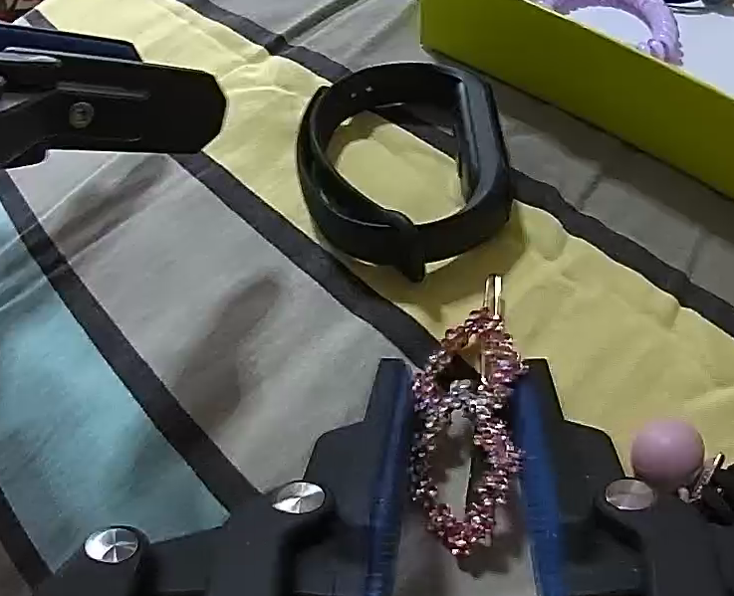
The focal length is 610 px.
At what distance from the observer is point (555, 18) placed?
0.142 metres

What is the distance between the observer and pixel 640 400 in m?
0.123

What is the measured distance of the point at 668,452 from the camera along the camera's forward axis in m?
0.106

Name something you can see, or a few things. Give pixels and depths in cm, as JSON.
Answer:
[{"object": "pale pink ball", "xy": [668, 447], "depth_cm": 10.7}, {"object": "pink rhinestone hair clip", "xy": [469, 435], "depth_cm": 12.4}, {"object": "striped tablecloth", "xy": [84, 315], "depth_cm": 15.3}]

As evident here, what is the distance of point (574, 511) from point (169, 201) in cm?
13.7

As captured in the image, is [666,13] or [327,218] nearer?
[327,218]

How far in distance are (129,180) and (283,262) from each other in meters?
0.062

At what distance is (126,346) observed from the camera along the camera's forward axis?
14.6cm

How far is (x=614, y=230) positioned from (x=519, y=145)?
38 mm

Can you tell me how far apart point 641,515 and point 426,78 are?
0.451 ft

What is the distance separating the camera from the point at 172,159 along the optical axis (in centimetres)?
17.7

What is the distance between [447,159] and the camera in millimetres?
165

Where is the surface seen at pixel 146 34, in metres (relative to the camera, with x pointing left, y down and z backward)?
(0.091, -0.101, -0.218)

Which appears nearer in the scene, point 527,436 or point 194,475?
point 527,436

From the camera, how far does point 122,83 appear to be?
0.364 ft

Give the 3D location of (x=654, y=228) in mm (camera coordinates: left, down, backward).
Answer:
(-74, -17, -145)

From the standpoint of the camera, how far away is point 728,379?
12.2cm

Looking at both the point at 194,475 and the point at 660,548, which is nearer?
the point at 660,548
